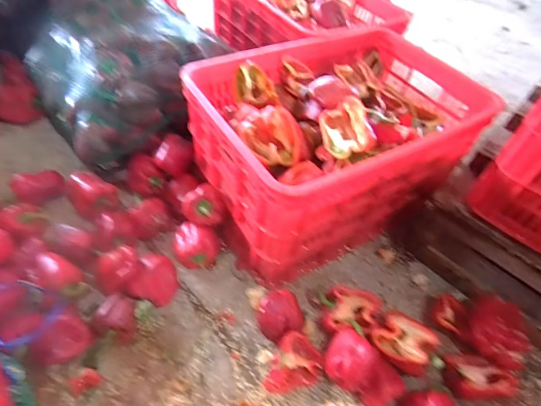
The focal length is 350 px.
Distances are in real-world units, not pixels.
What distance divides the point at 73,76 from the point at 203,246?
0.467 m

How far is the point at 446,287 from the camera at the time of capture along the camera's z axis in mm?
729

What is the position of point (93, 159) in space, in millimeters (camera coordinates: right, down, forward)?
(-374, -92, 725)

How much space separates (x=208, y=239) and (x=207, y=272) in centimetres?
6.9

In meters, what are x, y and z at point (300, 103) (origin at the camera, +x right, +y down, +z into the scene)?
(0.058, -0.192, 0.672)

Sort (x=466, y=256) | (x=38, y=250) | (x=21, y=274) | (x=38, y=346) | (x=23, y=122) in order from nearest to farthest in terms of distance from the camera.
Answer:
(x=38, y=346)
(x=21, y=274)
(x=38, y=250)
(x=466, y=256)
(x=23, y=122)

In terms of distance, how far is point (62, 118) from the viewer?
0.731 meters

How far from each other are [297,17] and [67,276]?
2.592 ft

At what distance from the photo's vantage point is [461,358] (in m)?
0.629

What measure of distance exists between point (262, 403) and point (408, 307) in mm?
330

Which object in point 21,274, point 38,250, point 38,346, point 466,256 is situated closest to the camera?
point 38,346

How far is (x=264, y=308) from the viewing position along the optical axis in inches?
22.88

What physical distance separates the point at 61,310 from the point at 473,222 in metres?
0.702

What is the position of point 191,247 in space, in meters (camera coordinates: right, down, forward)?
(-0.148, 0.084, 0.651)

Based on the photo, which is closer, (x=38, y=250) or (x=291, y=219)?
(x=291, y=219)

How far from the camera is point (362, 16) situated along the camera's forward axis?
99.2cm

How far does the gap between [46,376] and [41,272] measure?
0.520 ft

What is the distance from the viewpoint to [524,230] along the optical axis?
0.580 metres

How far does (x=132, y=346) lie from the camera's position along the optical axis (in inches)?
22.58

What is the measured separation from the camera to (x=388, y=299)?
2.253 ft

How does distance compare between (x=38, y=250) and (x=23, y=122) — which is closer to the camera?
(x=38, y=250)

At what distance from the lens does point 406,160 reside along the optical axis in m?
0.557

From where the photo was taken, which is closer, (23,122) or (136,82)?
(136,82)
